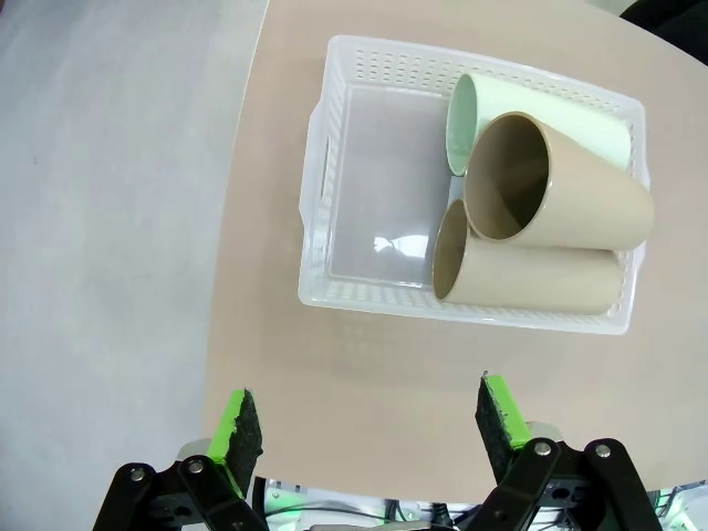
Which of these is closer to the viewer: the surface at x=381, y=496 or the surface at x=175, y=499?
the surface at x=175, y=499

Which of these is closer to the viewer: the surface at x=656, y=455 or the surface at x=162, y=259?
the surface at x=656, y=455

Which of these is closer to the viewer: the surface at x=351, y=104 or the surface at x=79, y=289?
the surface at x=351, y=104

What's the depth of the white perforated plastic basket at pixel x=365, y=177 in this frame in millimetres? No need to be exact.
~358 mm

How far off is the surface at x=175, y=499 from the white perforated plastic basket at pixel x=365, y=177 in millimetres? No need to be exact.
~314 mm

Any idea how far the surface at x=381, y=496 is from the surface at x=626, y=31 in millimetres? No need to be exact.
~603 mm

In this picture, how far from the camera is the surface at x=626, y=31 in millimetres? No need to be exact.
~328 mm

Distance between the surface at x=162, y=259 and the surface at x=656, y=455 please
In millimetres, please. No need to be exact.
~1345 mm

